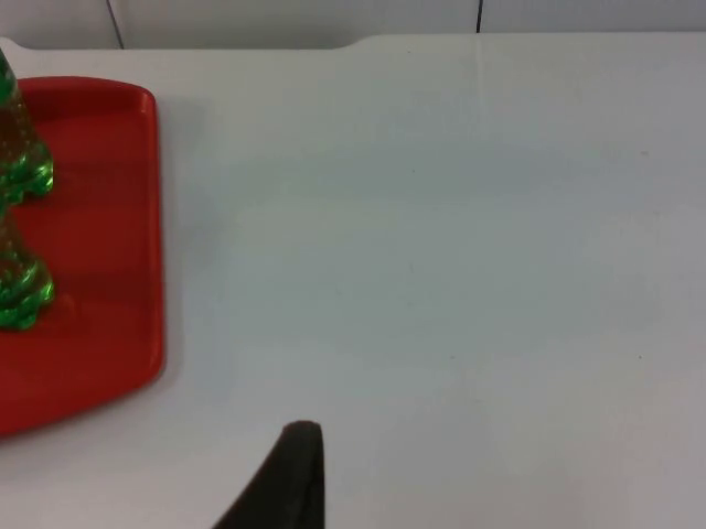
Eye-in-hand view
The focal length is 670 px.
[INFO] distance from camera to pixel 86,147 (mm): 622
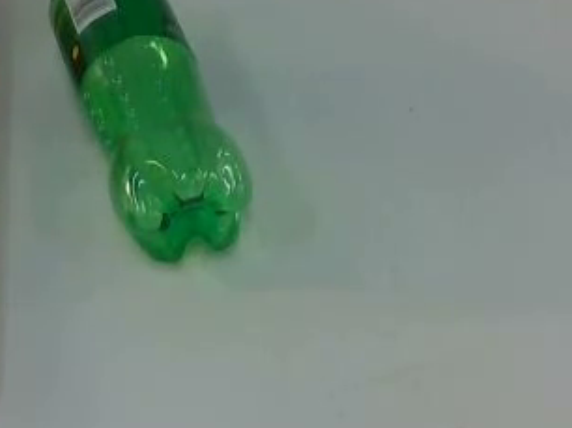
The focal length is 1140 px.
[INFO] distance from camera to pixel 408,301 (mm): 502
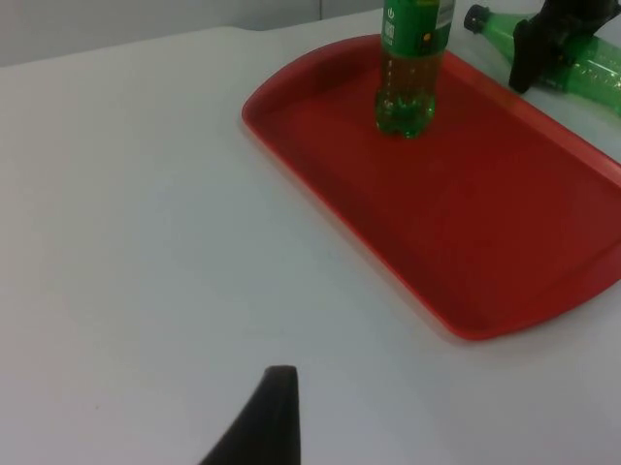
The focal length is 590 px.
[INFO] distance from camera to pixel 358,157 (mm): 586
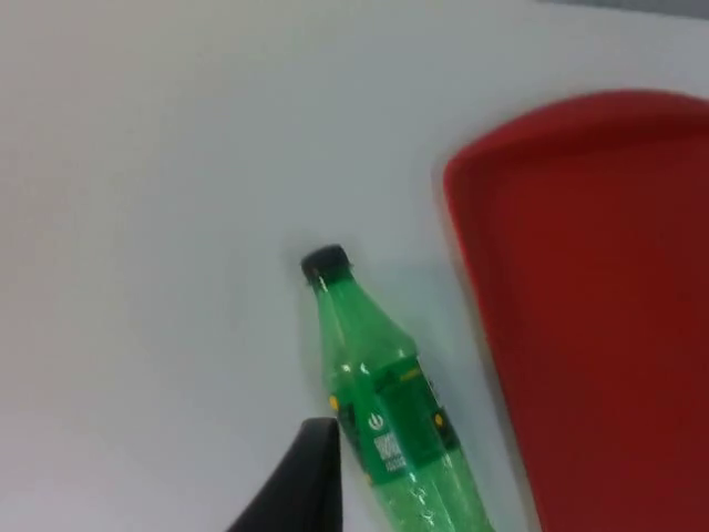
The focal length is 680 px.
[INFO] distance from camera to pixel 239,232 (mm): 455
